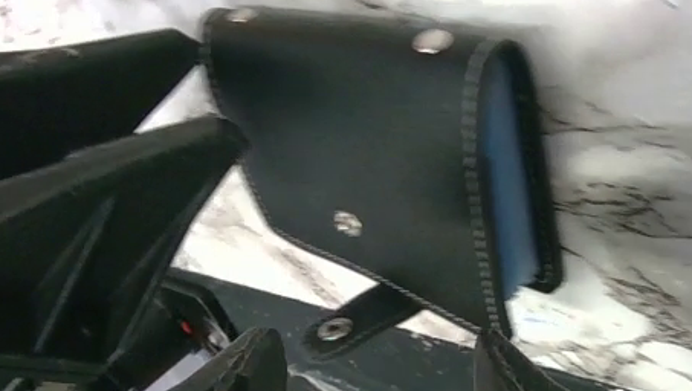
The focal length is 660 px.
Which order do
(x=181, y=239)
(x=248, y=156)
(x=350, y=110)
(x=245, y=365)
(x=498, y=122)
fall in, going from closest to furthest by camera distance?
(x=245, y=365) → (x=498, y=122) → (x=350, y=110) → (x=181, y=239) → (x=248, y=156)

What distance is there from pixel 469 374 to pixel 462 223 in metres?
0.109

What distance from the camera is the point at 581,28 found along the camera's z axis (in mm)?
124

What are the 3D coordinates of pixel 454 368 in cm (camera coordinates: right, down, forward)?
(4.2, 6.6, 24.7)

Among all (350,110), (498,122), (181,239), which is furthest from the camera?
(181,239)

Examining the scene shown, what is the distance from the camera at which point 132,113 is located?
0.713 feet

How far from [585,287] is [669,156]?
0.051 metres

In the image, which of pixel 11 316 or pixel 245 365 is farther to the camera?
pixel 11 316

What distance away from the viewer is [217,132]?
179 mm

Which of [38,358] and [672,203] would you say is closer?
[672,203]

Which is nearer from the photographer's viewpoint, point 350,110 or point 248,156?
point 350,110

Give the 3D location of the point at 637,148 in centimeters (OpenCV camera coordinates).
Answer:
(5.8, -0.9, 12.9)

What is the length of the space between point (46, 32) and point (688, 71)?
0.328m

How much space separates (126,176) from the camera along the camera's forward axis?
171 mm

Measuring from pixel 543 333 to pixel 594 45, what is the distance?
0.096 metres

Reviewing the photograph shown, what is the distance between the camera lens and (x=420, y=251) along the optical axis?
0.555 ft

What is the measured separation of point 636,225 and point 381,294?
0.280ft

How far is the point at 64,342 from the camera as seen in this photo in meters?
0.187

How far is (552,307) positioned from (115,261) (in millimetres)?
122

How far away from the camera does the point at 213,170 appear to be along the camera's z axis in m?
0.184

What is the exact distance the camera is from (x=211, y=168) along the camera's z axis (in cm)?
18.3

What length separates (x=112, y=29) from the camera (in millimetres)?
290

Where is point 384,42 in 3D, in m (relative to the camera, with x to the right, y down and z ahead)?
(0.009, -0.033, 0.148)
